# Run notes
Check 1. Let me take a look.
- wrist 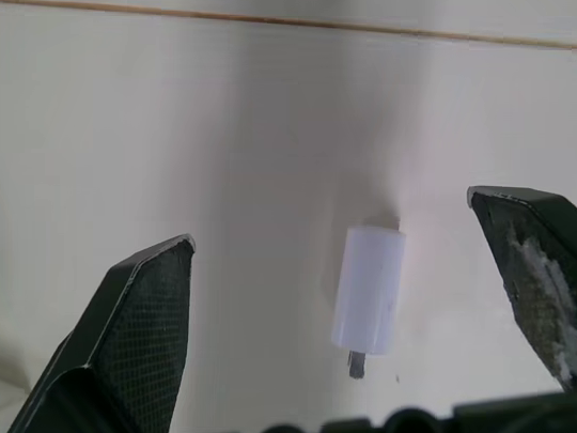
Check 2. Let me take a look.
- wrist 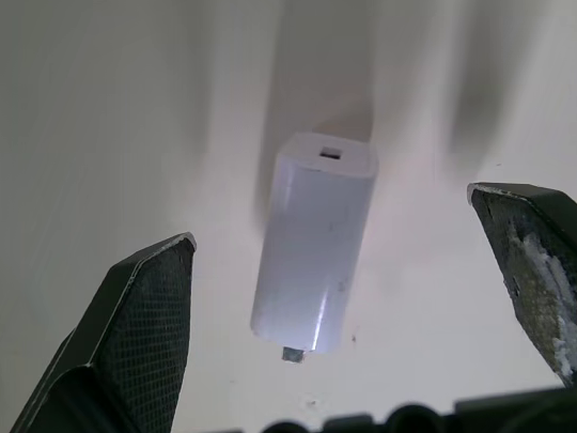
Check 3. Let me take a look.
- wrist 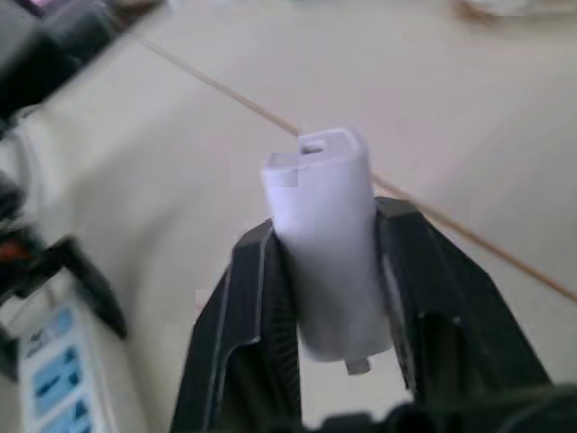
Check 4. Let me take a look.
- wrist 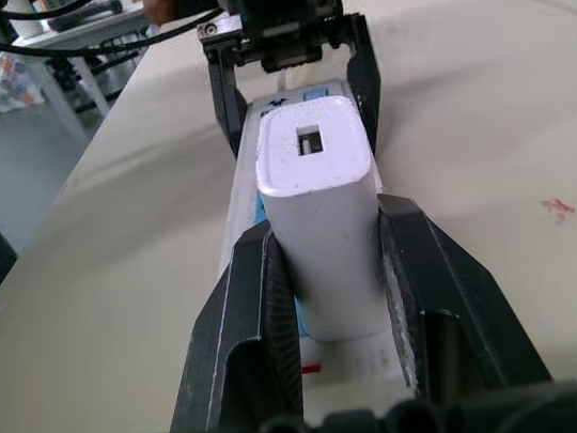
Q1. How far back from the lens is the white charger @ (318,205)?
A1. Approx. 7.9 cm.

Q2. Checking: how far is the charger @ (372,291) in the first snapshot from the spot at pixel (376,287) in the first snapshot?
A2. Approx. 0.3 cm.

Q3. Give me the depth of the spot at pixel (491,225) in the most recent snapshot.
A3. Approx. 15.6 cm.

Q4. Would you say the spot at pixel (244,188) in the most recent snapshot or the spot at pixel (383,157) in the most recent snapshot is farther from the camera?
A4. The spot at pixel (383,157) in the most recent snapshot.

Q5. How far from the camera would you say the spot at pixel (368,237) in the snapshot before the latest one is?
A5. Approx. 8.3 cm.

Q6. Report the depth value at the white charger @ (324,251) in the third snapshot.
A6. Approx. 8.2 cm.

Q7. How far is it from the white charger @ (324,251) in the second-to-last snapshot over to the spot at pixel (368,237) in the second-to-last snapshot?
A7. Approx. 0.9 cm.

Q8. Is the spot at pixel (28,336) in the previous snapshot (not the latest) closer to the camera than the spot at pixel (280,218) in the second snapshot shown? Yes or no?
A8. No.

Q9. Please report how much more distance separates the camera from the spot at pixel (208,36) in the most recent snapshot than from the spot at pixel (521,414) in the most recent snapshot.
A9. Approx. 16.0 cm.

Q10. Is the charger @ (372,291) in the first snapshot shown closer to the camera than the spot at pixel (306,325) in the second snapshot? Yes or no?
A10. No.

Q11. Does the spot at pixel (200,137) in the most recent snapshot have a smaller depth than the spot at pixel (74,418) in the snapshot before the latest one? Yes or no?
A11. No.

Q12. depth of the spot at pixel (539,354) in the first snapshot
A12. Approx. 7.7 cm.

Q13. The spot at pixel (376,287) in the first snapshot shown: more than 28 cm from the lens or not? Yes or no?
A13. No.

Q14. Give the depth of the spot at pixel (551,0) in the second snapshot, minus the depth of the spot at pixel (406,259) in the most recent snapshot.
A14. 3.2 cm.

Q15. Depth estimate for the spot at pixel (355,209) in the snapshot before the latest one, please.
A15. Approx. 8.0 cm.

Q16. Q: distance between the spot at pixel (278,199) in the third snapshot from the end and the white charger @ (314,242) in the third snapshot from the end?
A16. Approx. 1.5 cm.

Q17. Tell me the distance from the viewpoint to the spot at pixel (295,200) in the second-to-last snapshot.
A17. Approx. 8.0 cm.

